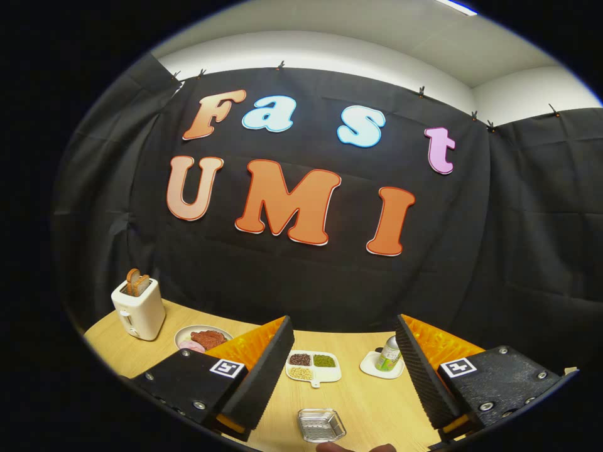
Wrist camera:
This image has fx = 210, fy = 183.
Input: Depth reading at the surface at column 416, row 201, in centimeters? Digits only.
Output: 69.8
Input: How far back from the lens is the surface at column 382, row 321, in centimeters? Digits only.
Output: 73.7
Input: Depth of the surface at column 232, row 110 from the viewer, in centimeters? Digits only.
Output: 72.3
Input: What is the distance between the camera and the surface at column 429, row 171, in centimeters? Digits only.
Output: 68.6
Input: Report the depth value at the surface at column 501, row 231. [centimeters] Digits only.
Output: 58.9
